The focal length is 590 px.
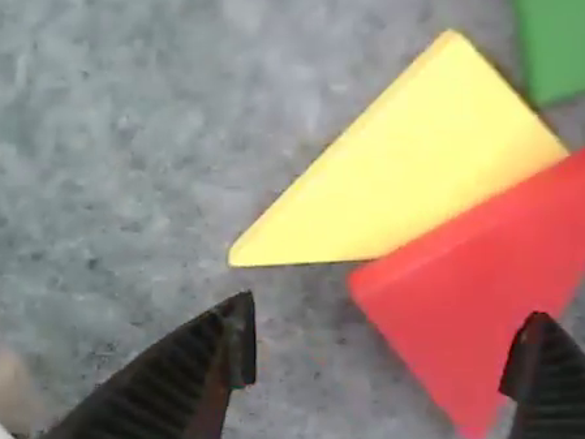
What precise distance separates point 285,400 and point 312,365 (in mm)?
13

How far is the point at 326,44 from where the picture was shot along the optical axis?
0.397ft

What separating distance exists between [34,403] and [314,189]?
0.321ft

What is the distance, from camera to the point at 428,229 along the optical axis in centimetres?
12.8

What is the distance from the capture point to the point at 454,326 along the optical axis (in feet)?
0.433

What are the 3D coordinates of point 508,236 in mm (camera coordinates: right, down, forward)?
(45, 4, 122)

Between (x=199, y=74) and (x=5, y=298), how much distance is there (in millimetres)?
74

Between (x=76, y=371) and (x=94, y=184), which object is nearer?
(x=94, y=184)

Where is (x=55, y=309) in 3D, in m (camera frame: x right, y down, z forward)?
(-0.058, 0.022, 0.146)

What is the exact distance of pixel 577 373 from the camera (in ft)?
0.330

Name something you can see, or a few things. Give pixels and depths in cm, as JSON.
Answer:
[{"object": "yellow triangle", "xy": [417, 180], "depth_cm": 12.3}, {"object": "red triangle", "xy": [497, 283], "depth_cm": 12.7}]

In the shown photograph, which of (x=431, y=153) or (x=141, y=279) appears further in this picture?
(x=141, y=279)

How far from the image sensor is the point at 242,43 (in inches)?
4.75

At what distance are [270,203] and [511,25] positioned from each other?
0.208ft

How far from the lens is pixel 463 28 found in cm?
12.0

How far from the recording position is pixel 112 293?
14.5 centimetres

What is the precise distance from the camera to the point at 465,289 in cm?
12.7
